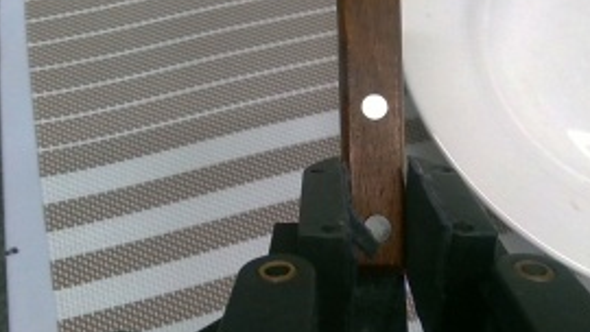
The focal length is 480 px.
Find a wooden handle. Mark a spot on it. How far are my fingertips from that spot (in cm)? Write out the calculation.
Where the fingertips would meet: at (368, 224), depth ≈ 11.4 cm
Wooden handle: at (368, 49), depth ≈ 10.2 cm
Ahead = object depth − fingertip depth = 10.2 − 11.4 = -1.2 cm
Right of the fingertips ≈ -0.1 cm
Down from the fingertips ≈ -3.8 cm
Distance = √(ahead² + right² + down²) = √((-1.2)² + (-0.1)² + (-3.8)²) = 4.0 cm
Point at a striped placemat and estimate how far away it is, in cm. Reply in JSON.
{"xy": [184, 38], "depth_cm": 20.9}
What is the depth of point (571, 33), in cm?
20.8
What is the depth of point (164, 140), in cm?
19.4
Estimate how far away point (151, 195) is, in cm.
18.7
